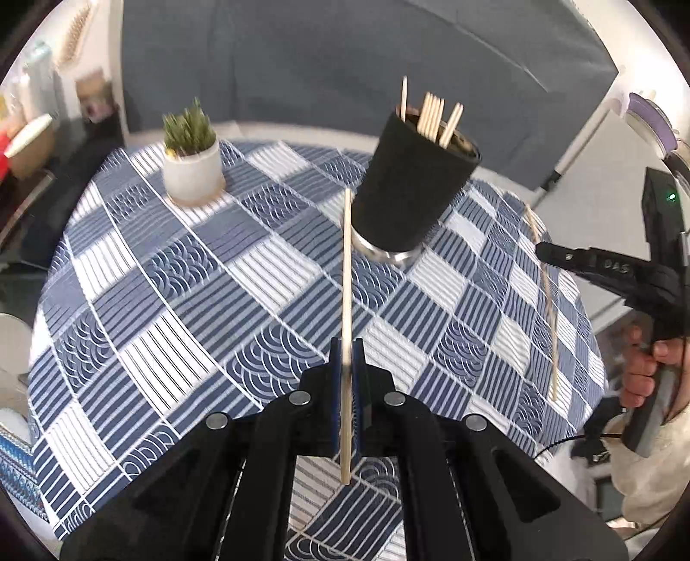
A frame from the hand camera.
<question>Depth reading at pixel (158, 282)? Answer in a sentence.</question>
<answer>Its depth is about 226 mm.</answer>
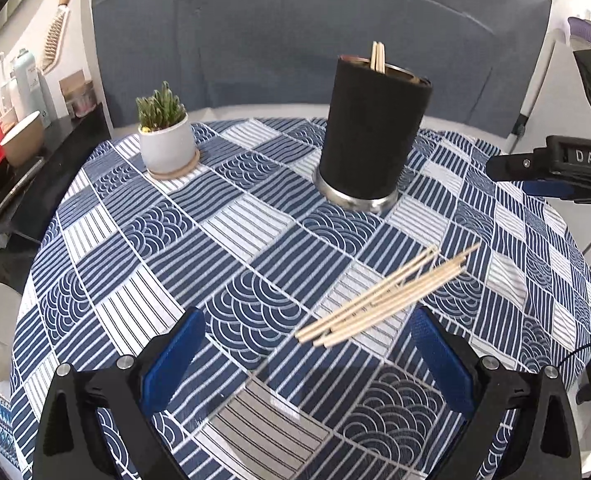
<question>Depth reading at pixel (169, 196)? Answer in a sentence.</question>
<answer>Its depth is about 289 mm.</answer>
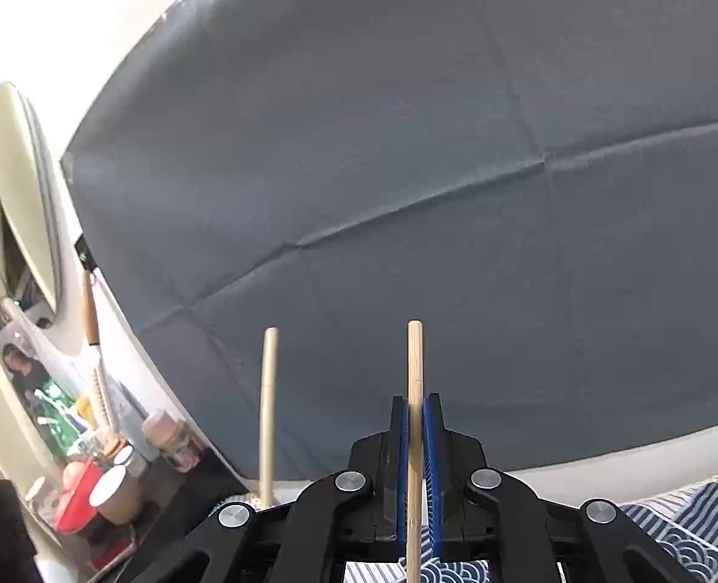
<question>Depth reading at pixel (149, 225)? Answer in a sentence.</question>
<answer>Its depth is about 394 mm.</answer>
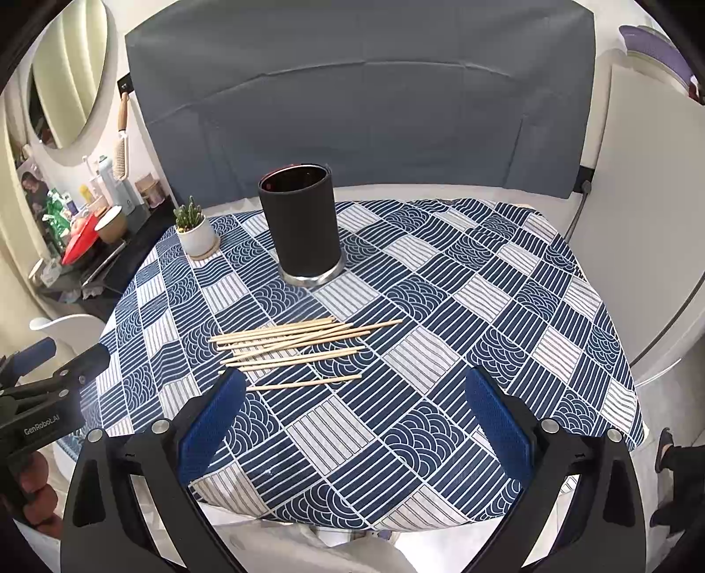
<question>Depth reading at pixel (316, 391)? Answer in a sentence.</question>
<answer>Its depth is about 310 mm.</answer>
